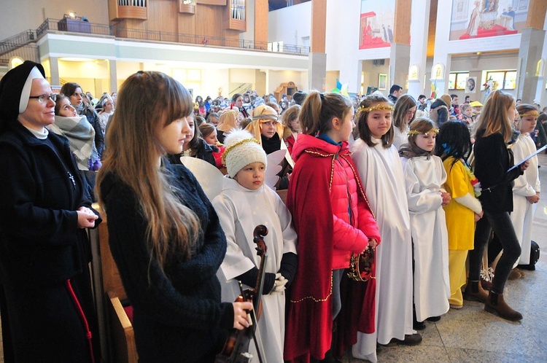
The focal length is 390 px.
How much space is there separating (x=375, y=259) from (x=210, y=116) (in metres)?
5.22

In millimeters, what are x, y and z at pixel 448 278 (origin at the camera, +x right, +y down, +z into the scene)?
(1329, 732, 2971)

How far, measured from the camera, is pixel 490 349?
264 cm

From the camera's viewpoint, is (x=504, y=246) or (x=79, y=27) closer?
(x=504, y=246)

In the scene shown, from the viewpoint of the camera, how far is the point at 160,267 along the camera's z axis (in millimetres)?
1089

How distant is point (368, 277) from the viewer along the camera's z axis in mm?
2377

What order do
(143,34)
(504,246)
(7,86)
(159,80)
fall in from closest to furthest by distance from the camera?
(159,80), (7,86), (504,246), (143,34)

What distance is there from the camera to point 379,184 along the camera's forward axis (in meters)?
2.46

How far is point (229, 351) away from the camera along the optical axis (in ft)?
3.78

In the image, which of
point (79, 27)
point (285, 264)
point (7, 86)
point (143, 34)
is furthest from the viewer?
point (143, 34)

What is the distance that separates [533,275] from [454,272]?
1.16 m

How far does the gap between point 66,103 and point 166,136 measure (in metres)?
2.96

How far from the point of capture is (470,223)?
121 inches

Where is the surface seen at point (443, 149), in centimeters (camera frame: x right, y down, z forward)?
(132, -25, 306)

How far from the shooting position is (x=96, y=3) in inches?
894

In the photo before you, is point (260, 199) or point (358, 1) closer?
point (260, 199)

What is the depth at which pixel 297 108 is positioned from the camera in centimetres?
414

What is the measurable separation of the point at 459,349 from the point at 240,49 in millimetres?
21321

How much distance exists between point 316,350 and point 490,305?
173 cm

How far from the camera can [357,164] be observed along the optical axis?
2525 mm

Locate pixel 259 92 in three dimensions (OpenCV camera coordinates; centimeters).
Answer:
(-92, -580, 2544)

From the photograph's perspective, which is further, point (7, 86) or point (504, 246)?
point (504, 246)

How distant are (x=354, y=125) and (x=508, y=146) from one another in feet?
4.89
